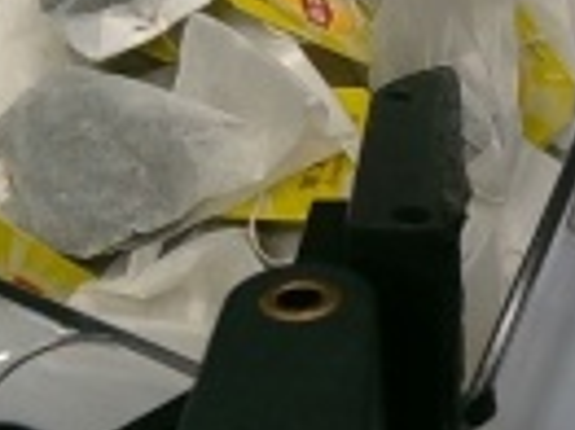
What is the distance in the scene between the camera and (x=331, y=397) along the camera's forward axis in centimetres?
6.1

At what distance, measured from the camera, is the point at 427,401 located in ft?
0.255

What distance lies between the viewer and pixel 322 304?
7.1 cm

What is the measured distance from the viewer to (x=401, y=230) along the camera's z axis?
2.95 inches

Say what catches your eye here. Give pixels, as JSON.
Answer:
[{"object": "tea bags", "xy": [116, 142]}]
